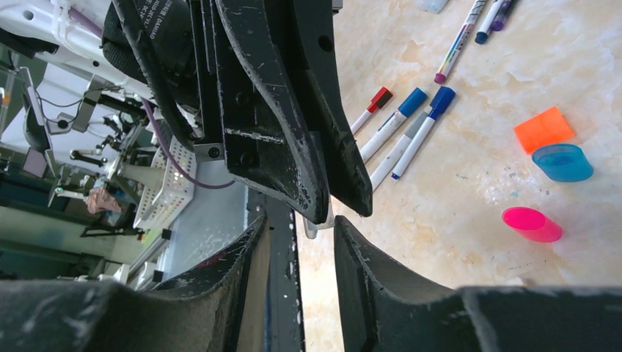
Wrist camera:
The orange cap located at (542, 128) further away than the loose pink cap located at (531, 223)? (yes/no)
Yes.
Depth of the blue cap located at (562, 162) from the viewer? A rough figure will do. Reply in plain English.
198 millimeters.
The spot at (488, 185) is how far from the camera? A rough figure will do. Reply in plain English.
Somewhere near 259 millimeters.
Which has the larger distance to the camera, the spot at (370, 281) or the spot at (4, 185)? Reply in plain English.
Looks like the spot at (4, 185).
Which one is farther, camera-wise: the spot at (24, 191) or the spot at (359, 125)? Reply in plain English.
the spot at (24, 191)
